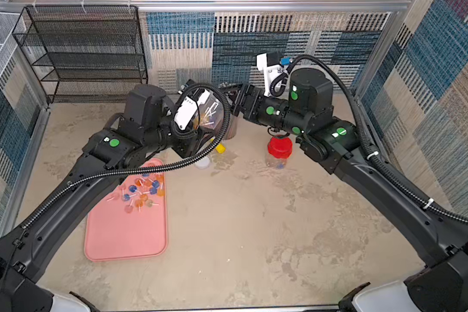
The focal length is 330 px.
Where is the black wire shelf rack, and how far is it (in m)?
(71, 50), 1.106 m
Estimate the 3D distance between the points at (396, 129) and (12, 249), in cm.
111.2
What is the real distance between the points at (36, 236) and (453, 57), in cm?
99.3
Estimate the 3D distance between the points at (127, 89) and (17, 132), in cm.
40.4
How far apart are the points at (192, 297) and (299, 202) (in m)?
0.406
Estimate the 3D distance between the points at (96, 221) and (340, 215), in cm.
69.2
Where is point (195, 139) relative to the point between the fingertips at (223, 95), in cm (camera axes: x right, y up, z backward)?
-6.2, -9.3, 7.8
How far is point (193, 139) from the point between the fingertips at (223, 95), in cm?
13.8
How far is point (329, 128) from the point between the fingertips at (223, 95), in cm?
24.0
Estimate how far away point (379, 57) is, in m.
1.124
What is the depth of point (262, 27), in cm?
106.3
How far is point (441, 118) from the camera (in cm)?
86.8
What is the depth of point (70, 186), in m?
0.476
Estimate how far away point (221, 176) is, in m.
1.023
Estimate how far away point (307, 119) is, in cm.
54.3
